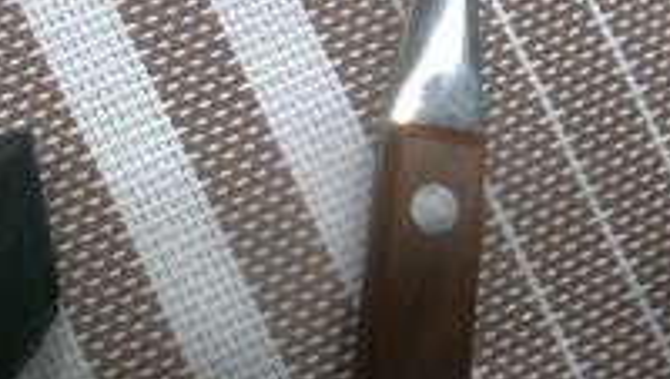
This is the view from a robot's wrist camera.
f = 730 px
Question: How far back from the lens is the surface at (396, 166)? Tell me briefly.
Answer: About 8.0 cm from the camera.

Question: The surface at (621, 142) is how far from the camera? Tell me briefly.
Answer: About 9.9 cm from the camera.

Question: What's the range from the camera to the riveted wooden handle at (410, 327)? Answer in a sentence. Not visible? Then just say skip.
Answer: I'd say 7.7 cm.

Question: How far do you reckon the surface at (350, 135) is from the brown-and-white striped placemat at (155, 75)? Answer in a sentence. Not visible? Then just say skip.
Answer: It's about 2.6 cm.

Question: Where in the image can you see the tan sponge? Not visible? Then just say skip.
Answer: skip

